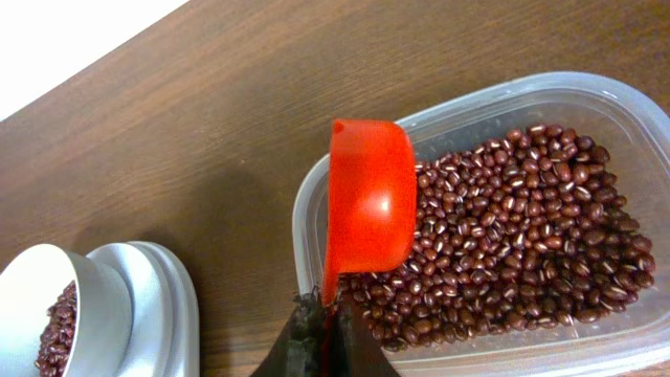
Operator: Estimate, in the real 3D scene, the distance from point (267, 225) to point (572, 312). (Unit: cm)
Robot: ~20.3 centimeters
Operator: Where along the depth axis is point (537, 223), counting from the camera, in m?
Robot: ~0.165 meters
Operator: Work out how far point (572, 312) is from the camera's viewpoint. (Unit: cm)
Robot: ~14.6 centimeters
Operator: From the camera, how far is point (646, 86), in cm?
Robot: ~19.3 centimeters
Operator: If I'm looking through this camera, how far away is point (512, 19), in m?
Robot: ~0.238 meters
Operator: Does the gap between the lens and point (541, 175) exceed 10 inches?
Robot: No
